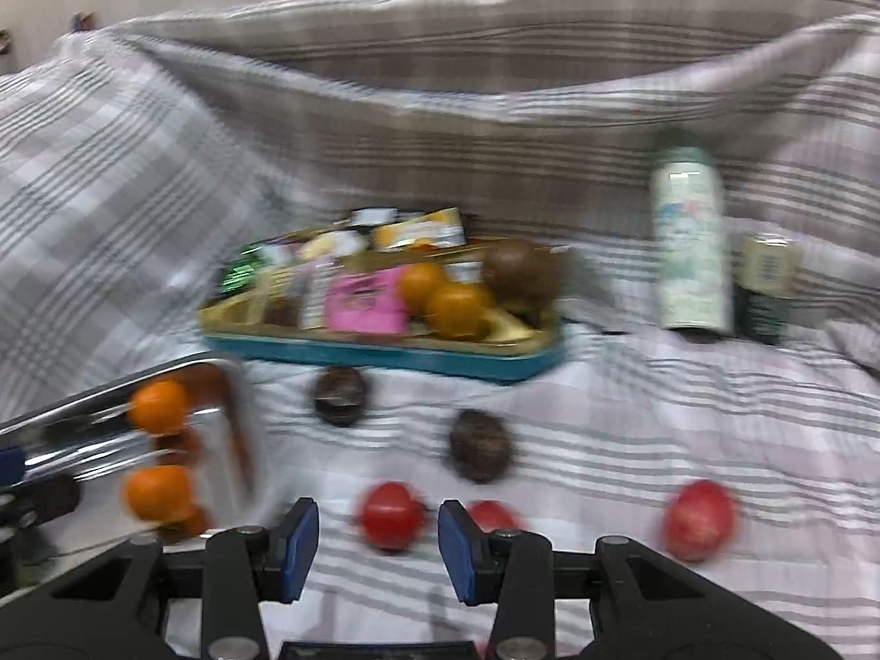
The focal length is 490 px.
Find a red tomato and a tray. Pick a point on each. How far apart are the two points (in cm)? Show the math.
Red tomato: pixel (392, 515), depth ≈ 22.4 cm
Tray: pixel (231, 387), depth ≈ 31.3 cm
Gap in the image plane ≈ 12.0 cm
Depth gap = 31.3 - 22.4 = 8.9 cm
Straight-line distance = √(gap in the image plane² + depth gap²) = √(12.0² + 8.9²) = 14.9 cm
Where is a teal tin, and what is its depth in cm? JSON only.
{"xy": [389, 354], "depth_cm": 34.5}
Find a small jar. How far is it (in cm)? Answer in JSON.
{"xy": [766, 288], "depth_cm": 31.4}
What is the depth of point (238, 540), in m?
0.090
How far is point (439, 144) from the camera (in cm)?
45.3
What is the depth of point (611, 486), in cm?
24.9
